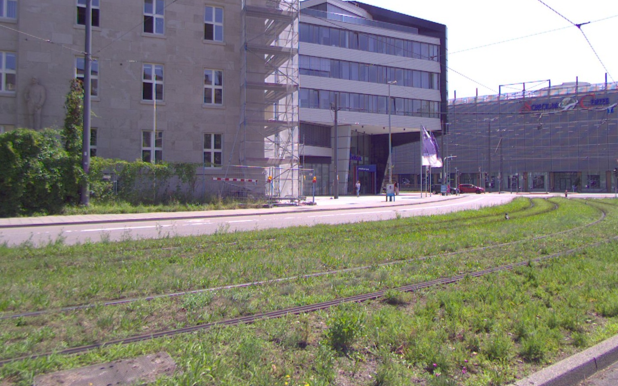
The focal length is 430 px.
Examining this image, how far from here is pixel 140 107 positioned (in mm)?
22299

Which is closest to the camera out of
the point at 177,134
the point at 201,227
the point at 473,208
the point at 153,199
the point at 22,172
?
the point at 201,227

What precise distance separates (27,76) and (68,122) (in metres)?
4.80

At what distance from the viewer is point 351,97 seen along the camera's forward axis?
51879 mm

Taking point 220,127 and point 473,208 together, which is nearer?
point 473,208

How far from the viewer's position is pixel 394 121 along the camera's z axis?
54327mm

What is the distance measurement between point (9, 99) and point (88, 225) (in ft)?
38.6

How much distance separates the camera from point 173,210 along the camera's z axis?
58.7ft

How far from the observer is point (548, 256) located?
7.62 metres

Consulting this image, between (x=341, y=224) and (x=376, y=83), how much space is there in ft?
141

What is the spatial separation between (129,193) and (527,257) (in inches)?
627

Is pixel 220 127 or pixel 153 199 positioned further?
pixel 220 127

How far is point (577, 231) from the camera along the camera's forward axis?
1268 centimetres

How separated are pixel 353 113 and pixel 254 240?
4394 cm

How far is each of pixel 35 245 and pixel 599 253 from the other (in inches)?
428

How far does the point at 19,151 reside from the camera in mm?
15695

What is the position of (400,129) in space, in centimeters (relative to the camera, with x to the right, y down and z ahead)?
(1262, -854, 5982)

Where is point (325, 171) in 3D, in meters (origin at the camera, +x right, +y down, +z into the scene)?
(1.98, -2.63, 53.81)

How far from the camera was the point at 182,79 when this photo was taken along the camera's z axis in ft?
75.8

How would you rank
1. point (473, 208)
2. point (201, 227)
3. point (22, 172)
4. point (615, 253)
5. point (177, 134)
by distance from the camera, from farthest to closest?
point (177, 134), point (473, 208), point (22, 172), point (201, 227), point (615, 253)

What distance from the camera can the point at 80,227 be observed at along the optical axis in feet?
41.7

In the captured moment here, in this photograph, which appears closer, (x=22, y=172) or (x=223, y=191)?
(x=22, y=172)

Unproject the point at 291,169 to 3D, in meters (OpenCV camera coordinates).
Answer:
(-0.98, -1.30, 23.94)
